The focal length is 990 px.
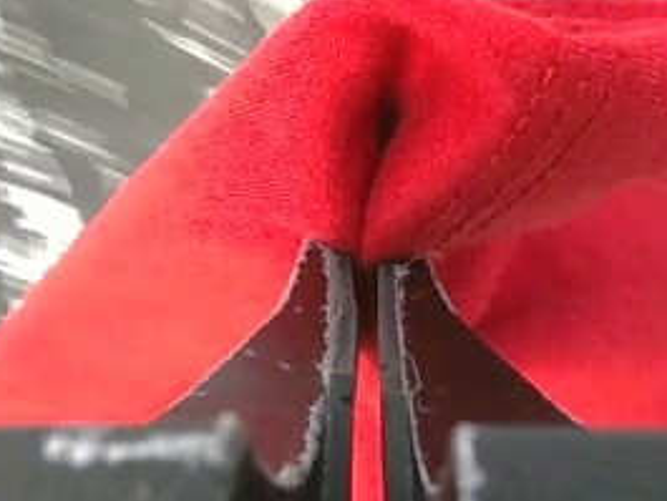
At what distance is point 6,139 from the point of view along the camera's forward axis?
0.597m

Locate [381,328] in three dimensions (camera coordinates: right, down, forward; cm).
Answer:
(0.5, 0.8, 11.1)

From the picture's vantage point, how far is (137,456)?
0.117 feet

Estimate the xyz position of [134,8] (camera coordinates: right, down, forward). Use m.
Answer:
(-0.109, -0.133, 0.534)

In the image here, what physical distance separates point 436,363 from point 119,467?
0.212 ft

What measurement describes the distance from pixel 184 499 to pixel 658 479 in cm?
1.6

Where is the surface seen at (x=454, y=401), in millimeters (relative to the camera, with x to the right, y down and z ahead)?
(11, 13, 88)

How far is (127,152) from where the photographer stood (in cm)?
54.3

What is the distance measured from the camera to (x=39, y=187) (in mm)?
584

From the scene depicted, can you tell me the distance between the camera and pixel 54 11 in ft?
1.864

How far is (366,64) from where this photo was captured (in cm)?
14.5

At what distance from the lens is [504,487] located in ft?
0.114

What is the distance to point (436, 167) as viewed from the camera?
142 millimetres

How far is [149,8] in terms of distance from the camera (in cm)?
52.8
